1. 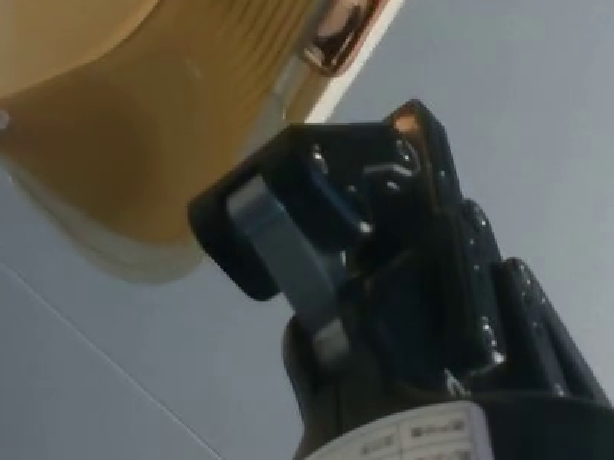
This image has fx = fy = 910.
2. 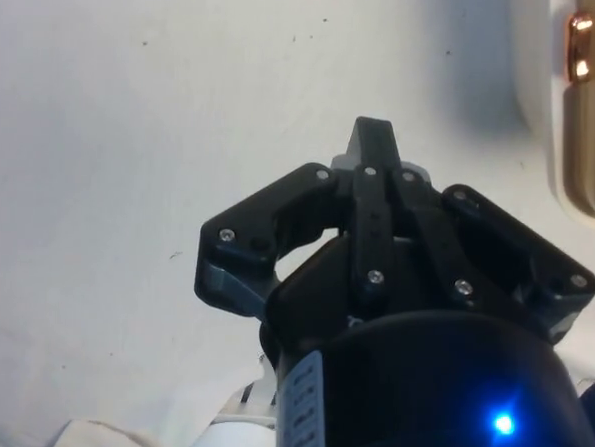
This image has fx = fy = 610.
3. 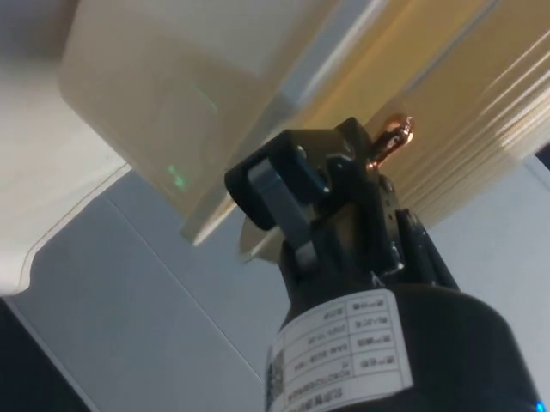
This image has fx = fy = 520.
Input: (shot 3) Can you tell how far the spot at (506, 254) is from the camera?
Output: 1.22 m
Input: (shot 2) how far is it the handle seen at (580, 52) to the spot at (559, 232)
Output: 0.33 m
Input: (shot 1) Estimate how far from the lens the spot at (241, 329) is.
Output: 1.27 m
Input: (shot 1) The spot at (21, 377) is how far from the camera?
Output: 1.34 m
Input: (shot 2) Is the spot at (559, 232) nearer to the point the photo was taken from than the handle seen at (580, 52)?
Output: no
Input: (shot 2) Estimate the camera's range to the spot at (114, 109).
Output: 0.51 m
